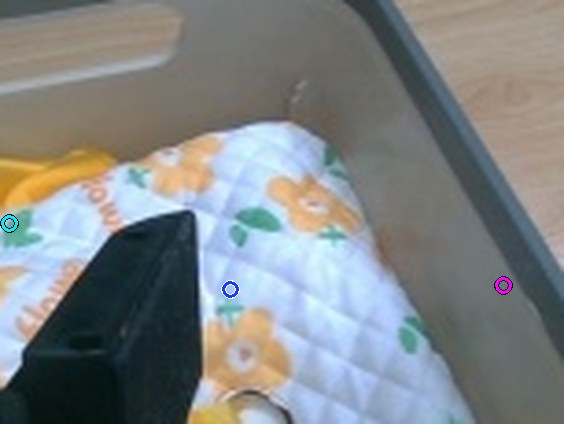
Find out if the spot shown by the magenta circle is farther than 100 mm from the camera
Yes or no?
yes
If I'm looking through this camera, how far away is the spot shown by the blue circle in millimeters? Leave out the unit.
222
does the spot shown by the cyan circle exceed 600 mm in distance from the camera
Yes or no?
no
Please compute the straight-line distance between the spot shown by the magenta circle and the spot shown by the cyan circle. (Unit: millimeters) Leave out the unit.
140
